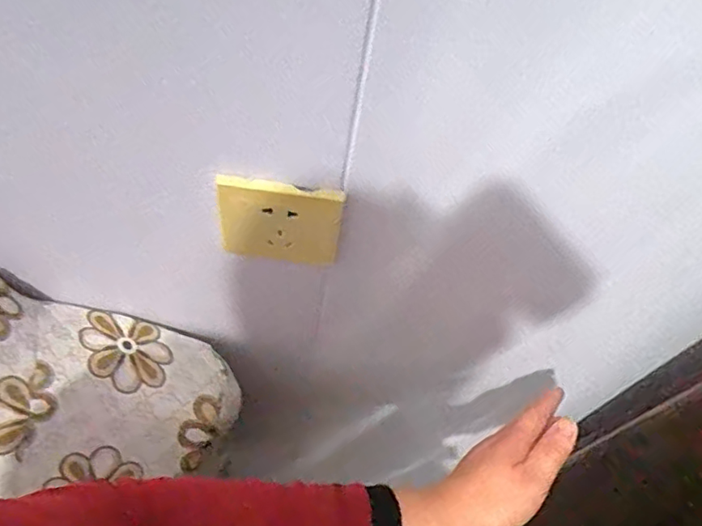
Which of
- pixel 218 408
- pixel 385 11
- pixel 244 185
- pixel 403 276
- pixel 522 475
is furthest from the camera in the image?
pixel 218 408

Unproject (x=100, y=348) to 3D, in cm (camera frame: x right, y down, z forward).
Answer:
(-23.0, 7.9, 51.3)

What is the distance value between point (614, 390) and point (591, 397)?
0.026 metres

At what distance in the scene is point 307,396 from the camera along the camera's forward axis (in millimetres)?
675

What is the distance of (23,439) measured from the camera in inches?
18.30

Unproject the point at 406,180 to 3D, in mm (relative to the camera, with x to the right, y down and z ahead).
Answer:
(35, -52, 357)

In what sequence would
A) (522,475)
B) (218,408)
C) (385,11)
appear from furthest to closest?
(218,408) → (522,475) → (385,11)

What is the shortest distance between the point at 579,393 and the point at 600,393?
21 mm

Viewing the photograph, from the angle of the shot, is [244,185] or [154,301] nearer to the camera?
[244,185]

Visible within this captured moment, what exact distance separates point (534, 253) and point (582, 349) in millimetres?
163

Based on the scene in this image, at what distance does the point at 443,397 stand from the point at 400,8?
1.593 ft

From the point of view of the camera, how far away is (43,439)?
18.47 inches

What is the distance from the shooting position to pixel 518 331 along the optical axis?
52.7 centimetres

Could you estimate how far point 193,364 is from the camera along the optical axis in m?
0.527

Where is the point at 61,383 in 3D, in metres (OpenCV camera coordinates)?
(-0.252, 0.106, 0.485)

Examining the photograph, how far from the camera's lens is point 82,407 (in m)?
0.486

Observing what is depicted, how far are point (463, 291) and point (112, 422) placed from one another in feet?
1.063

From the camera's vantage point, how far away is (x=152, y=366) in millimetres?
518

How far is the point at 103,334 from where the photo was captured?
52.0 cm

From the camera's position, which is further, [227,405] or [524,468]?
[227,405]

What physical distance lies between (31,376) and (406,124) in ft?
1.250

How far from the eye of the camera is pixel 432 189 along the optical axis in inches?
14.20

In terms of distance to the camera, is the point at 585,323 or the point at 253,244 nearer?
the point at 253,244
